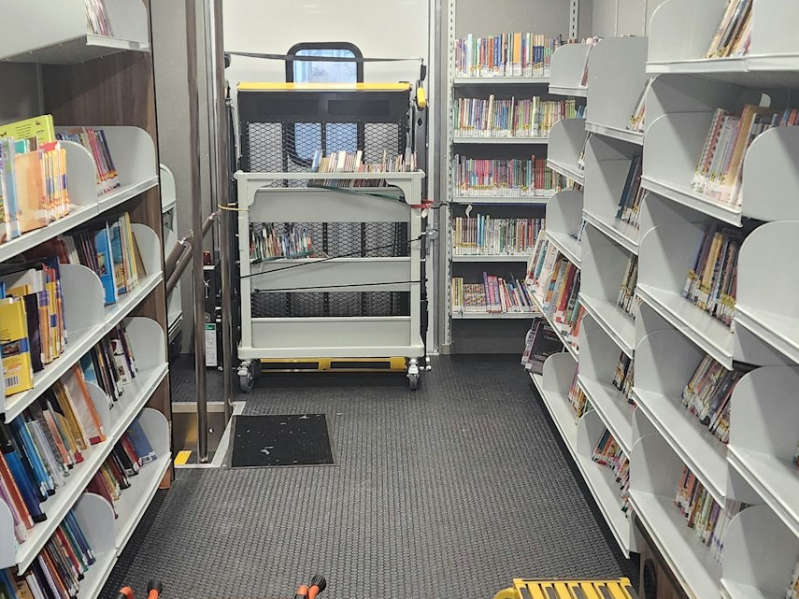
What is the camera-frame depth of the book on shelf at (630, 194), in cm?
429.7
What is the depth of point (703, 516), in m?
3.29
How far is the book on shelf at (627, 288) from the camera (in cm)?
433.6
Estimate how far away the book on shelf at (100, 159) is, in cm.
409.0
